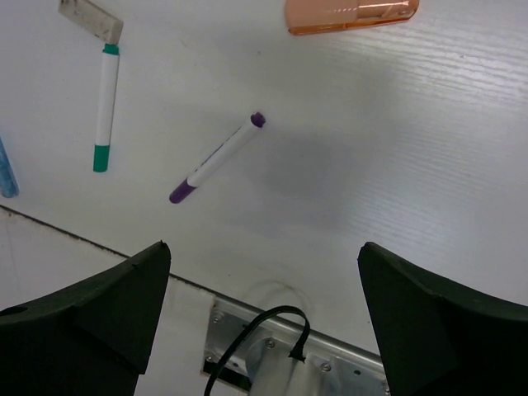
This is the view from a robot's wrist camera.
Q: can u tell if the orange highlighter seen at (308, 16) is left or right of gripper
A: The answer is right.
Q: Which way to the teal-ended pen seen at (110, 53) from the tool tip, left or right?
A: Pretty sure it's left.
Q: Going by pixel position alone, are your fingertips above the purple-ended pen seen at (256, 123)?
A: No.
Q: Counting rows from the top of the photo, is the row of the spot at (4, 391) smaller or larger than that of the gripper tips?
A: The row number is larger for the spot at (4, 391).
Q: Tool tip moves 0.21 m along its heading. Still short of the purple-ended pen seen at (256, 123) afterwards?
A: No
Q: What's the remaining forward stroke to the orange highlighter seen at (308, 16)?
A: Something like 0.154 m.
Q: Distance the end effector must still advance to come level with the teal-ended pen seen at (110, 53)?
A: I'd say 0.198 m.
